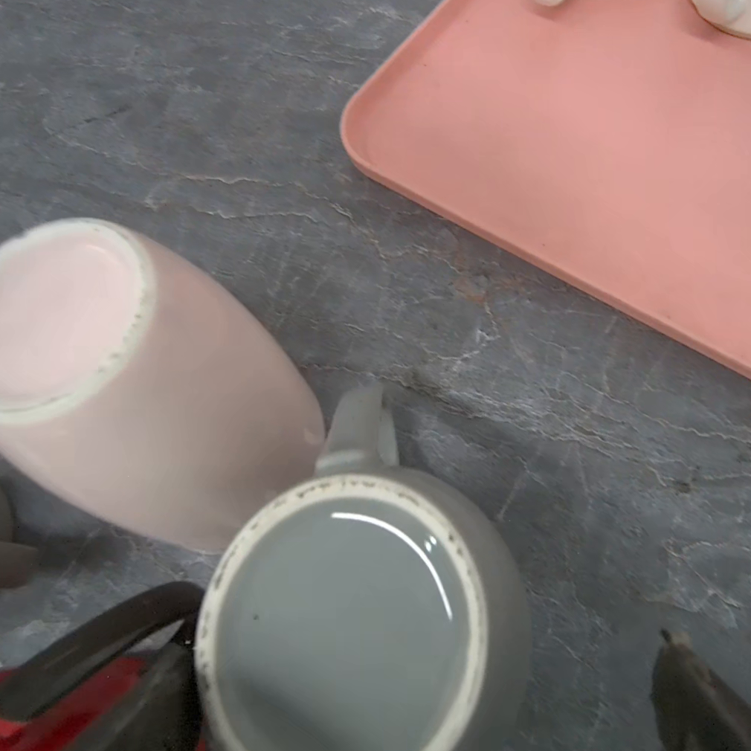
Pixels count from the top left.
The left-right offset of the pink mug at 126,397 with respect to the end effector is 3 in left.
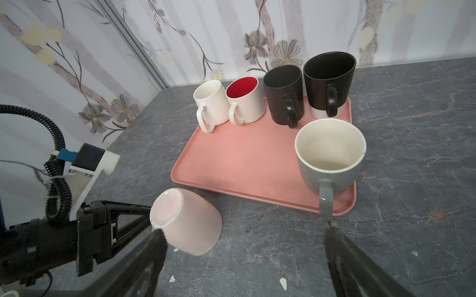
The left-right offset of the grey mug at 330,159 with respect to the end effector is 5 in right.
